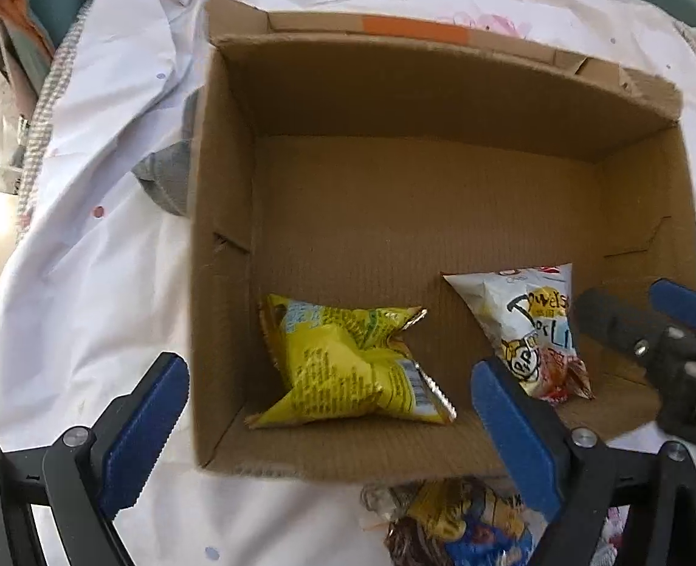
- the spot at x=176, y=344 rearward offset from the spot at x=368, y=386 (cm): 5.8
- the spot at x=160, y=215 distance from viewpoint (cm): 26.1
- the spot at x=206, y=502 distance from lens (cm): 18.6
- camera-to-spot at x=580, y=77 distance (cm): 14.2
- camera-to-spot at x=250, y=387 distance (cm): 20.8
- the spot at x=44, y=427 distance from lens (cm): 19.4
